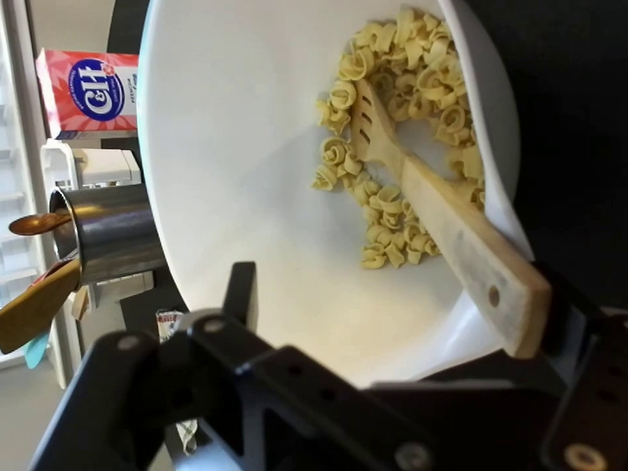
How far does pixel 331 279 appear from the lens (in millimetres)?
377

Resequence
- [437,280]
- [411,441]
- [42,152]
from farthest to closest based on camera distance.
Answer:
[42,152] → [437,280] → [411,441]

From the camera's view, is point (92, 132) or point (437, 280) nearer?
point (437, 280)

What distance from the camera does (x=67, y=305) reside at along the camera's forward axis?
1002mm

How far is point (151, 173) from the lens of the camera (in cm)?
37.4

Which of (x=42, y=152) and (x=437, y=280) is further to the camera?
(x=42, y=152)

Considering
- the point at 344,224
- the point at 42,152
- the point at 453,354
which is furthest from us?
the point at 42,152

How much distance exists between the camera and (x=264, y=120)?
0.39 m

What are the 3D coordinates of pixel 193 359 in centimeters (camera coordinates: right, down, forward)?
(-2.8, 2.9, 11.1)

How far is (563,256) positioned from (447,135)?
0.10 metres

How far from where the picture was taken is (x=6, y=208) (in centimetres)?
100.6

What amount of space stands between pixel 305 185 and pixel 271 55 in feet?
0.35

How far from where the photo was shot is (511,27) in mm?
289

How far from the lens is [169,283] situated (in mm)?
778

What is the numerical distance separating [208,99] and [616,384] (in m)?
0.34

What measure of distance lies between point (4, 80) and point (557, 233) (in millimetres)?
1023

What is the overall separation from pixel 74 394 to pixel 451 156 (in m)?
0.27

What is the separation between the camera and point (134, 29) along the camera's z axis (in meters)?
0.73

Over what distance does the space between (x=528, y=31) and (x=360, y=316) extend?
0.684ft

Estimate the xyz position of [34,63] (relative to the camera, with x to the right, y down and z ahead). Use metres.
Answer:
(-0.547, -0.336, 0.924)

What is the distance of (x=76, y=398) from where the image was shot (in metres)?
0.09

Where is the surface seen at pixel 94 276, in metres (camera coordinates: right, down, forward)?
(-0.293, 0.055, 0.631)

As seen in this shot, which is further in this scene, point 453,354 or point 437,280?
point 437,280
